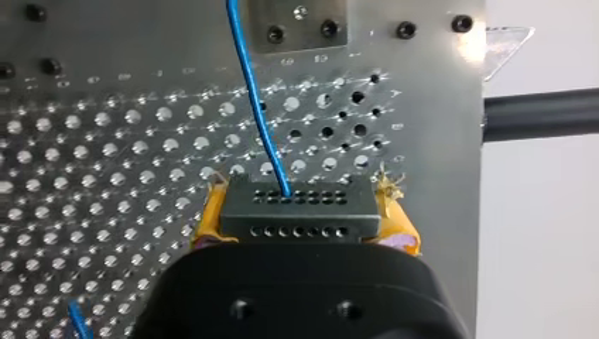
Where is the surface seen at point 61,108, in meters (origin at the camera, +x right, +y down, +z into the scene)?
(-0.152, -0.046, 0.271)

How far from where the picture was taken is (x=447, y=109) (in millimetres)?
274

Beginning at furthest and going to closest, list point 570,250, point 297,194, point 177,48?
point 570,250 > point 177,48 > point 297,194

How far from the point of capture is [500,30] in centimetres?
26.6

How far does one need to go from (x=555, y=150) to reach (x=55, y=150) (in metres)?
0.338

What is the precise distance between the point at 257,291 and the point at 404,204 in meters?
0.235

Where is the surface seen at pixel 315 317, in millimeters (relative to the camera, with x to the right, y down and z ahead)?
(2, 23, 72)

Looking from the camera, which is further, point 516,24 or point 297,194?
point 516,24

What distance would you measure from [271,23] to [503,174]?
0.625 ft

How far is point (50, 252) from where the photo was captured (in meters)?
0.305

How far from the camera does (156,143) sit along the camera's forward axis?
0.274m

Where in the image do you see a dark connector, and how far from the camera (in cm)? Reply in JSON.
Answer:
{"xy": [283, 211], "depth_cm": 11.4}

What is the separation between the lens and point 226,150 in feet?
0.903

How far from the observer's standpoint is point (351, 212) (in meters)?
0.112

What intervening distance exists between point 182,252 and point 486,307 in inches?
9.32

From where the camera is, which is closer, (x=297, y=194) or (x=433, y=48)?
(x=297, y=194)

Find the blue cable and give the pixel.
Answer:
(253, 98)

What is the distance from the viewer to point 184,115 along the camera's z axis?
268mm

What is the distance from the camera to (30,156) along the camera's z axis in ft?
0.926
